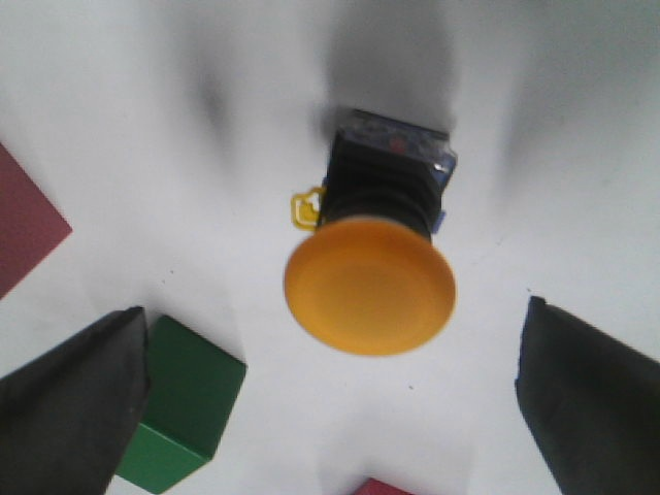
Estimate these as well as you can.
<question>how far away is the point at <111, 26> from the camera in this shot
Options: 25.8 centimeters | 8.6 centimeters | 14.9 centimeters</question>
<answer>14.9 centimeters</answer>
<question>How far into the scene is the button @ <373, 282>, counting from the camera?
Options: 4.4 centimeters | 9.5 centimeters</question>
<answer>9.5 centimeters</answer>
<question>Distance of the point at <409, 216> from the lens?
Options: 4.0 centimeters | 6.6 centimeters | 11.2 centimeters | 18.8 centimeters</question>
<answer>11.2 centimeters</answer>
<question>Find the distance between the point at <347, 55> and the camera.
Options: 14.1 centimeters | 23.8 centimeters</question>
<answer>14.1 centimeters</answer>
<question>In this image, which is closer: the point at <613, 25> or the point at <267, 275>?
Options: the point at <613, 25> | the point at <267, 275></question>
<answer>the point at <613, 25></answer>
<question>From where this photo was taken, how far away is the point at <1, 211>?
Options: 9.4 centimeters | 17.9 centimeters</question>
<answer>17.9 centimeters</answer>
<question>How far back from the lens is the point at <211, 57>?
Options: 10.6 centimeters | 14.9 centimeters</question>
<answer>14.9 centimeters</answer>
